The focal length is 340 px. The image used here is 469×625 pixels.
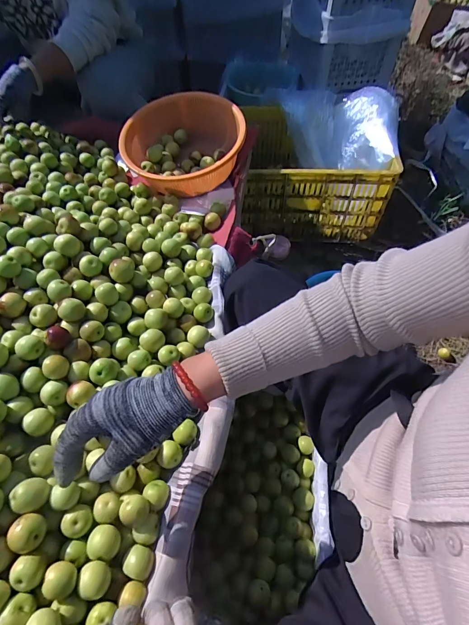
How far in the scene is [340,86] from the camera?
1.33 m

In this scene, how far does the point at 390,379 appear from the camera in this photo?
0.47 m

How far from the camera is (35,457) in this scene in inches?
16.13

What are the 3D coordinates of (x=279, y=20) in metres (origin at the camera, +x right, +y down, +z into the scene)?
(0.254, -1.649, 1.919)

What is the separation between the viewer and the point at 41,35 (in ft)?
3.28

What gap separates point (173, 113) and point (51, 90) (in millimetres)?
608

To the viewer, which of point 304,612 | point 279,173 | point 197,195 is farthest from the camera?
point 279,173

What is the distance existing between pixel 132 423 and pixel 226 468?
0.36m

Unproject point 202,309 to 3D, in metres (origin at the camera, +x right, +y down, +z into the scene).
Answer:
(-0.053, -0.005, 0.568)

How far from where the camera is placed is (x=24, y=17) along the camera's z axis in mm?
958

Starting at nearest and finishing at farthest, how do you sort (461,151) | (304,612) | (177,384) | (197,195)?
(177,384), (304,612), (197,195), (461,151)

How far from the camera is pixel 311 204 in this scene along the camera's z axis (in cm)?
107.4

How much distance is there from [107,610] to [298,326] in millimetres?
350

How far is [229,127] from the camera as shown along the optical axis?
813mm

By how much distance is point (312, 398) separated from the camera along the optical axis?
488 mm

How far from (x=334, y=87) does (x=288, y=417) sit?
51.66 inches

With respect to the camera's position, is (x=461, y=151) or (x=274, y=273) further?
(x=461, y=151)

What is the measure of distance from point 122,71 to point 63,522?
1.15 m

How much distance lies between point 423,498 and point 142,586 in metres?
0.33

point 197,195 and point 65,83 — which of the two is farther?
point 65,83

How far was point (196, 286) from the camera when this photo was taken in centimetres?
61.2

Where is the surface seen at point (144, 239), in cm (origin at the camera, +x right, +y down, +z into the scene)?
(-17.2, -13.9, 65.0)

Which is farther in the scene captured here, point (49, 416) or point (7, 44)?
point (7, 44)
